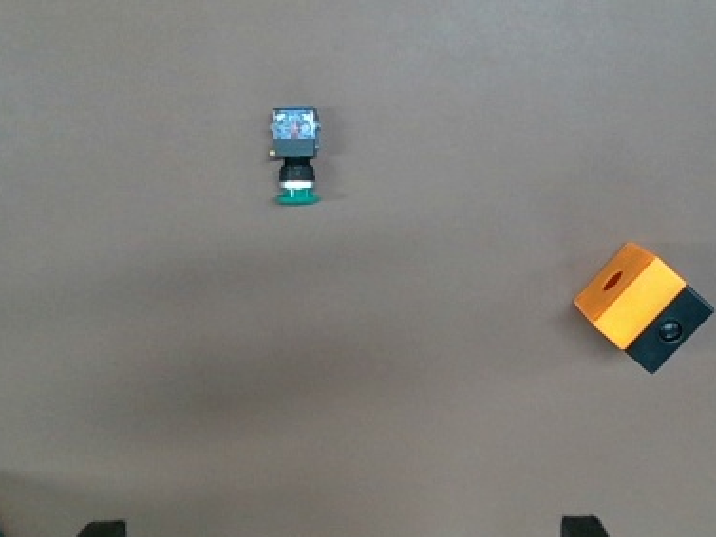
Query: Can you estimate how far pixel (48, 118) is from pixel (50, 422)? (in centimetres) A rough figure will do. Leave out the unit.
Result: 28
Query: Can you estimate how far pixel (386, 236) is from pixel (253, 203)? (in centimetres) A rough figure will do. Leave out the unit.
Result: 12
Query: Can you estimate how far pixel (78, 454) is from pixel (270, 484)? (in centimetres) A rough figure will do. Leave out the unit.
Result: 18
Query: What distance is pixel (270, 484) from the camera at? (in centimetres) A rough figure will do. Leave out the unit.
Result: 70
